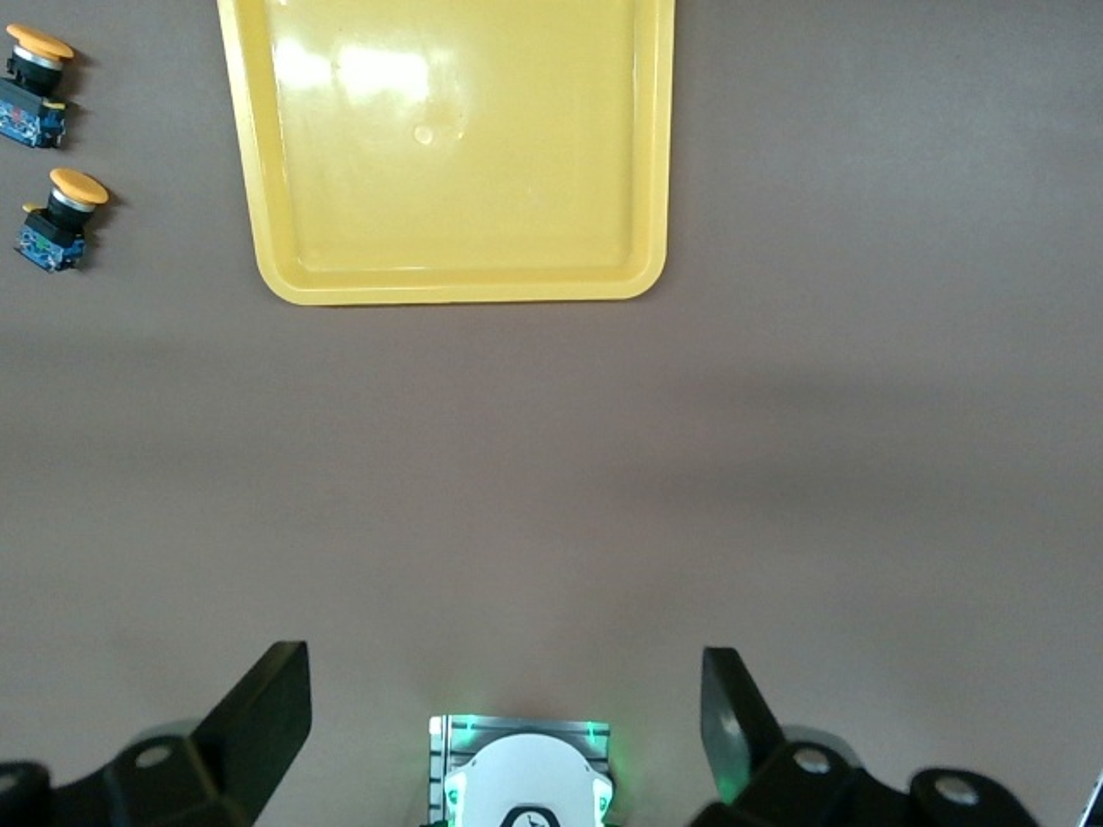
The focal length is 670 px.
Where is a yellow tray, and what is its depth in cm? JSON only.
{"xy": [457, 155], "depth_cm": 54.4}
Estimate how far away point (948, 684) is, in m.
0.721
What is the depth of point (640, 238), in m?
0.557
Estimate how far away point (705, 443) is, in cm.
62.7
